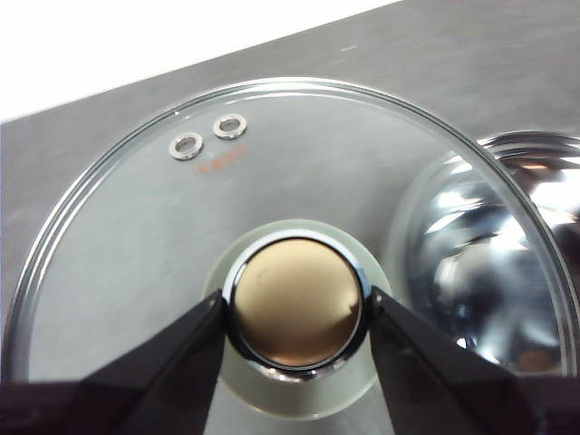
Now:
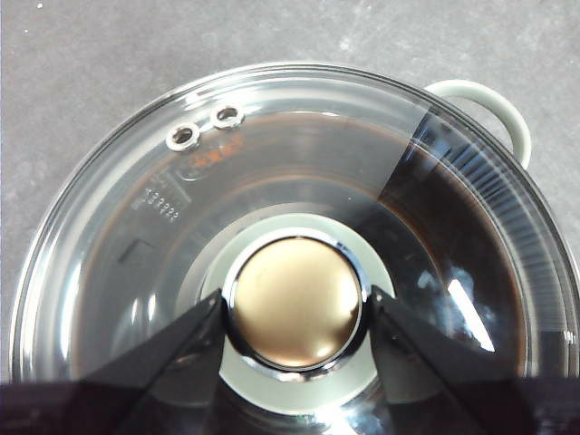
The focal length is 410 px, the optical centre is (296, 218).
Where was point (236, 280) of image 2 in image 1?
moved
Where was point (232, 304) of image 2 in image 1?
moved
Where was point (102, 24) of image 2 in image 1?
[388, 72]
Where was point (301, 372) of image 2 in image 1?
moved
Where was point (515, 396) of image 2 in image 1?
on the gripper
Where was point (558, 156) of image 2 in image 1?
out of view
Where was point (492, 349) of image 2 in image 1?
out of view
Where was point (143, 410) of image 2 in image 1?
on the gripper
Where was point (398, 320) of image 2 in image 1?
on the gripper
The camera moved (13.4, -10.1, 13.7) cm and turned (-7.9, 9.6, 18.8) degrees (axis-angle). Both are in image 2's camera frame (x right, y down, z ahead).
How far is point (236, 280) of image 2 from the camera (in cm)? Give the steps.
Match in image 1: it moved, so can't triangulate
Depth by eye ≈ 12.1 cm
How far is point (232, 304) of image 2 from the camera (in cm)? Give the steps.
Match in image 1: it moved, so can't triangulate
Depth by eye ≈ 12.0 cm
